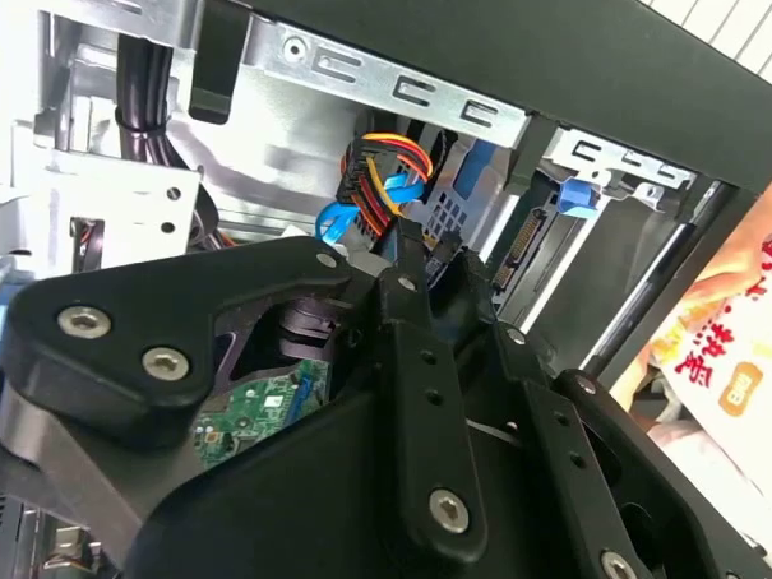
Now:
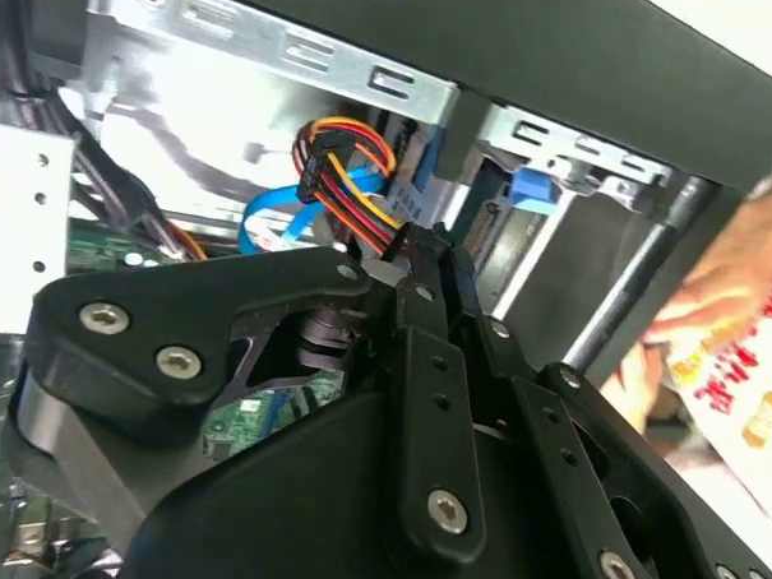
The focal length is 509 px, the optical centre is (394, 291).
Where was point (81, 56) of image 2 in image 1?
[229, 104]
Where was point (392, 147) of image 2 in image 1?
[430, 155]
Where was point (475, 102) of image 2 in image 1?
[544, 126]
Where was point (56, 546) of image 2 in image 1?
[93, 547]
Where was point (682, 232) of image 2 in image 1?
[702, 230]
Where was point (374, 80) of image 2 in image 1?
[466, 112]
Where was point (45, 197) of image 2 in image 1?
[173, 226]
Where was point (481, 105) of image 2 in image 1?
[549, 128]
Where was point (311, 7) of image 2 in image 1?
[423, 52]
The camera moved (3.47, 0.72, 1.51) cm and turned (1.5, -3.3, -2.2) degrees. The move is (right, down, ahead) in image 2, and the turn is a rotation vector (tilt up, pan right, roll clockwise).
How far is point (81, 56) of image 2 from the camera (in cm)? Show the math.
Match in image 1: (229, 104)
Lens distortion: small
With the camera's turn undone = (229, 104) rotated by (-1.5, 3.3, 2.2) degrees = (269, 116)
Parallax in x = 269 − 81 = 188 px
Pixels from centre = 269 − 394 = -125 px
Depth = (focal length × move right − pixels from centre × move ahead) ÷ parallax = (509 × 3.47 − (-125) × 1.51) ÷ 188 = (1766.23 − (-188.75)) ÷ 188 = 1954.98 ÷ 188 = 10.4 cm
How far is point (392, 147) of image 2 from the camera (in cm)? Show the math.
Match in image 1: (430, 155)
Lens distortion: small
With the camera's turn undone = (430, 155) rotated by (-1.5, 3.3, 2.2) degrees = (464, 170)
Parallax in x = 464 − 392 = 72 px
Pixels from centre = 464 − 394 = 70 px
Depth = (focal length × move right − pixels from centre × move ahead) ÷ parallax = (509 × 3.47 − 70 × 1.51) ÷ 72 = (1766.23 − 105.7) ÷ 72 = 1660.53 ÷ 72 = 23.1 cm
